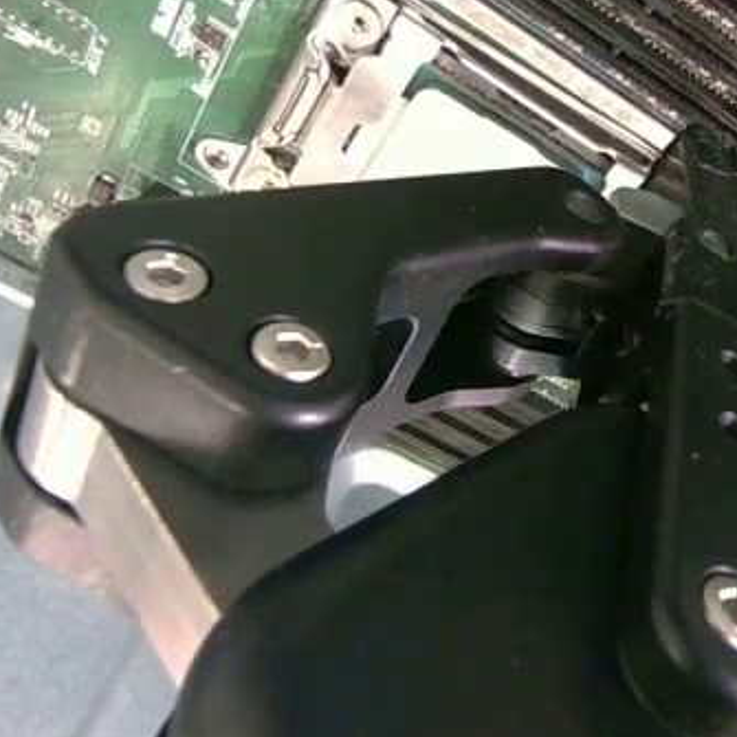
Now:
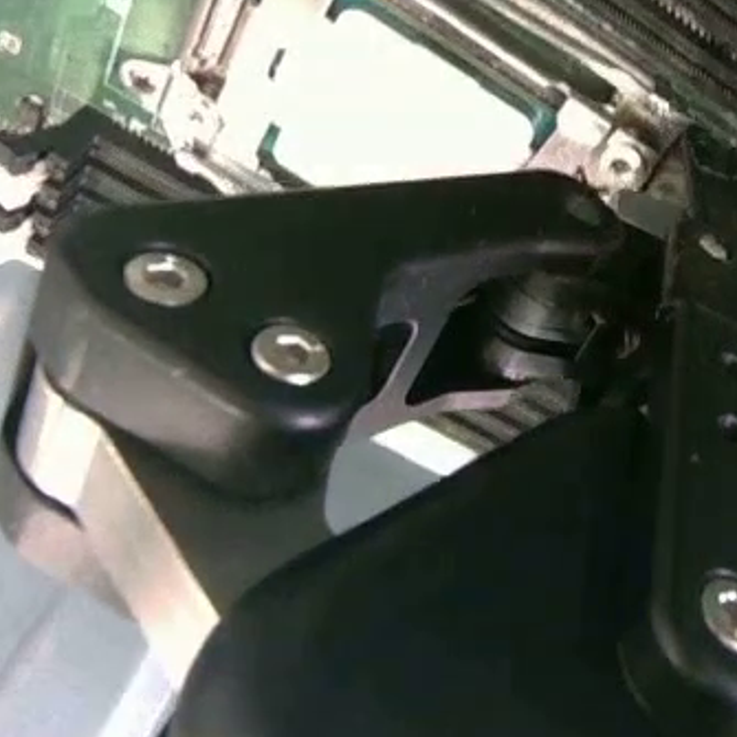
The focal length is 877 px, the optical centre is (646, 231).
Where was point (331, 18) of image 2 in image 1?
[406, 97]
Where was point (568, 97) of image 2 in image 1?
[616, 162]
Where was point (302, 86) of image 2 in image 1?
[373, 158]
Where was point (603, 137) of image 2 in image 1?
hidden
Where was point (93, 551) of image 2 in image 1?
on the gripper
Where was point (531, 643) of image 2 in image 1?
on the gripper
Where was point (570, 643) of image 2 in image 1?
on the gripper
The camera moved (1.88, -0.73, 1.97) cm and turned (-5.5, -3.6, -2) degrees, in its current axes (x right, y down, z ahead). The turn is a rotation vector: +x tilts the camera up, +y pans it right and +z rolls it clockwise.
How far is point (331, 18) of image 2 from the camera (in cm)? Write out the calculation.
In image 1: (406, 97)
Lens distortion: small
Corrected for the turn = (406, 97) rotated by (5.5, 3.6, 2) degrees = (466, 5)
Shift in x = 466 − 331 = 135 px
Pixels from centre = 466 − 646 = -180 px
Depth = (focal length × move right − pixels from centre × move ahead) / shift = (877 × 1.88 − (-180) × 1.97) / 135 = (1648.76 − (-354.6)) / 135 = 2003.36 / 135 = 14.8 cm
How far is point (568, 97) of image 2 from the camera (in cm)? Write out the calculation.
In image 1: (616, 162)
Lens distortion: small
Corrected for the turn = (616, 162) rotated by (5.5, 3.6, 2) degrees = (675, 76)
Shift in x = 675 − 568 = 107 px
Pixels from centre = 675 − 646 = 29 px
Depth = (focal length × move right − pixels from centre × move ahead) / shift = (877 × 1.88 − 29 × 1.97) / 107 = (1648.76 − 57.13) / 107 = 1591.63 / 107 = 14.9 cm
